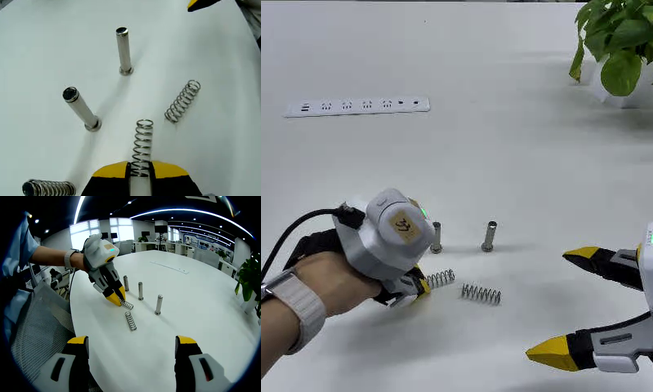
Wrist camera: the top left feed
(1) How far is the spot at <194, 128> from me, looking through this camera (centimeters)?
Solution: The camera is 14.0 centimeters from the spot at <194, 128>.
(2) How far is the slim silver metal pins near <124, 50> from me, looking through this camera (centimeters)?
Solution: The camera is 14.9 centimeters from the slim silver metal pins near <124, 50>.
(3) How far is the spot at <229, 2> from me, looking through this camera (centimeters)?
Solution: The camera is 31.6 centimeters from the spot at <229, 2>.
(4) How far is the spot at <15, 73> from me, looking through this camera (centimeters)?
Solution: The camera is 19.9 centimeters from the spot at <15, 73>.
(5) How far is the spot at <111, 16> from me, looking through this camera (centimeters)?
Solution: The camera is 25.8 centimeters from the spot at <111, 16>.
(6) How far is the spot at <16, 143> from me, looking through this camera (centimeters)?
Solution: The camera is 13.8 centimeters from the spot at <16, 143>.
